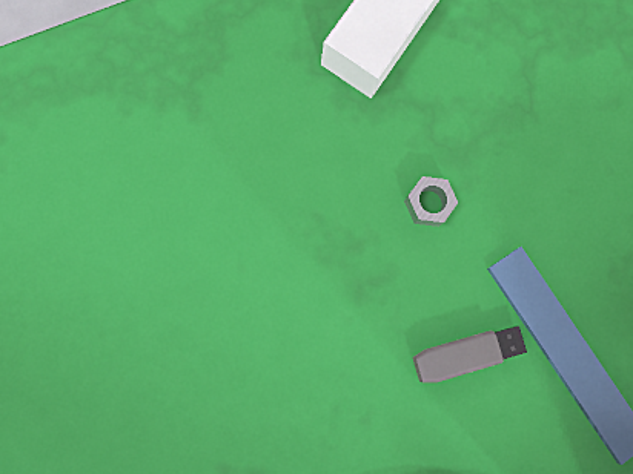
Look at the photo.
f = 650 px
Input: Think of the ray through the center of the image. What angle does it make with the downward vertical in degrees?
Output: 10
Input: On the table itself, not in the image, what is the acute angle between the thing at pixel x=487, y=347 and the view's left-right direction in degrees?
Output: 15
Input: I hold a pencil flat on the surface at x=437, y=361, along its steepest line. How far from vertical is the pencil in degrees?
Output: 88
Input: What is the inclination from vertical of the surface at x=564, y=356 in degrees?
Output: 90
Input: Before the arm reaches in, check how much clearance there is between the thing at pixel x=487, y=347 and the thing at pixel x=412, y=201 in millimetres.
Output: 50
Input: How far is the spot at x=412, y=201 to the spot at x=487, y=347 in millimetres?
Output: 70
